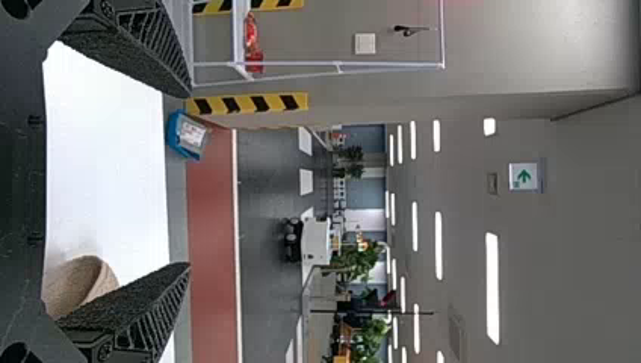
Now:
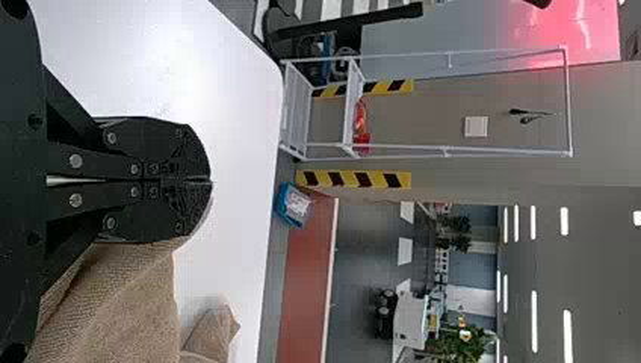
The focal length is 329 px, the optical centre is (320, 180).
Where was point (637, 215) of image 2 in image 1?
[486, 123]
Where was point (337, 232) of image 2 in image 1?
[238, 165]
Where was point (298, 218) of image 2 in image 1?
[194, 149]
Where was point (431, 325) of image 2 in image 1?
[334, 244]
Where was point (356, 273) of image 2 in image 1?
[261, 204]
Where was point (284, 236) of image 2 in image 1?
[182, 170]
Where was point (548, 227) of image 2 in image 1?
[424, 146]
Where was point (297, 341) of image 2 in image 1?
[209, 273]
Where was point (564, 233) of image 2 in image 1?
[437, 150]
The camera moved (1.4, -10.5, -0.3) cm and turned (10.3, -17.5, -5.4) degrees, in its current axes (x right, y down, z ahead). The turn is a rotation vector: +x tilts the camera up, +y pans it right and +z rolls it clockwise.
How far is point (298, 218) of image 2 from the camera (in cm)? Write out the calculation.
Same point in image 1: (194, 149)
Lens distortion: small
With the camera's turn undone = (194, 149) rotated by (-10.3, 17.5, 5.4) degrees = (301, 202)
Shift in y = 202 - 218 = -16 px
Pixels from centre = 202 - 180 = 22 px
Depth = (focal length × move down - pixels from centre × move ahead) / shift = (329 × (-10.5) - 22 × (-0.3)) / (-16) = (-3454.5 - (-6.6)) / (-16) = -3447.9 / (-16) = 215.5 cm
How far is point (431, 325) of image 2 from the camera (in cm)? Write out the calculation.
Same point in image 1: (334, 244)
Lens distortion: small
With the camera's turn undone = (334, 244) rotated by (-10.3, 17.5, 5.4) degrees = (433, 321)
Shift in y = 321 - 325 = -4 px, too small to triangulate
Depth ≈ 771.5 cm
